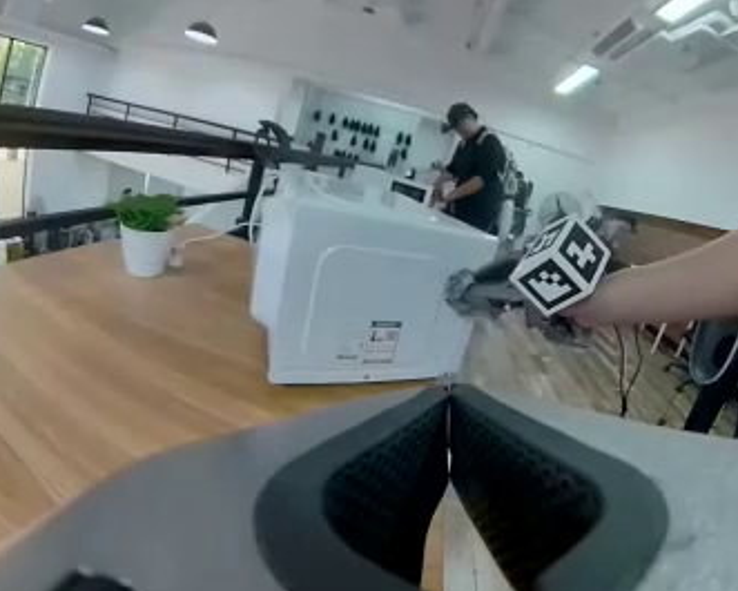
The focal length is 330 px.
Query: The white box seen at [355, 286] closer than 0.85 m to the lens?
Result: yes
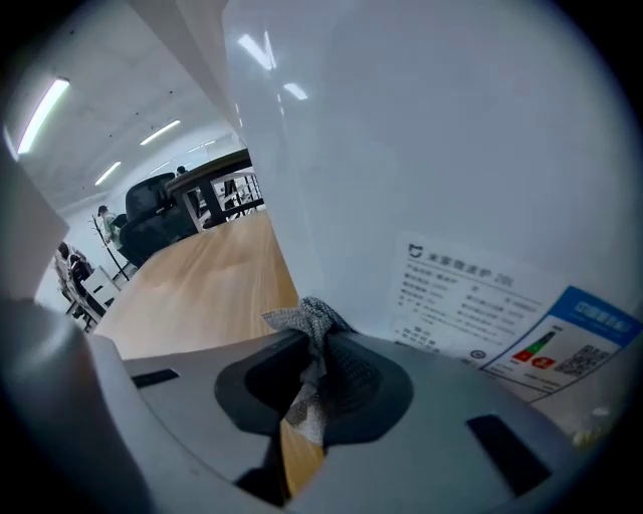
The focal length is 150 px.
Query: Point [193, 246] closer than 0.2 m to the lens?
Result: no
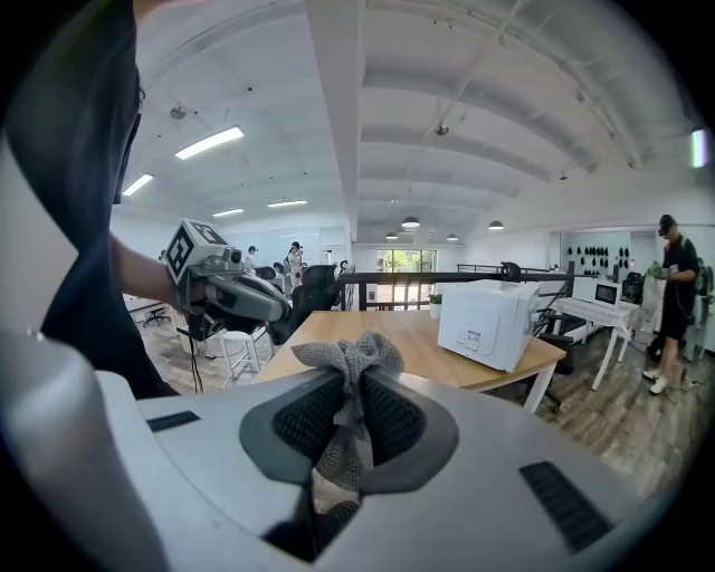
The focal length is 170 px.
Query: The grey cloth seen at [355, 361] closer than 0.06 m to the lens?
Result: no
